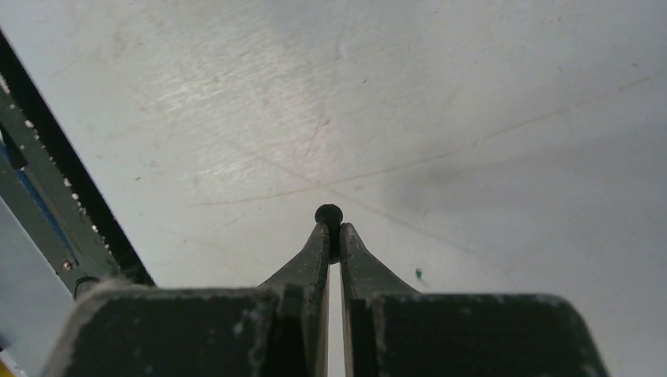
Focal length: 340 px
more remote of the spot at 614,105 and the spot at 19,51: The spot at 19,51
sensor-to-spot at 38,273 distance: 16 inches
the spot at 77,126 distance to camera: 10 inches
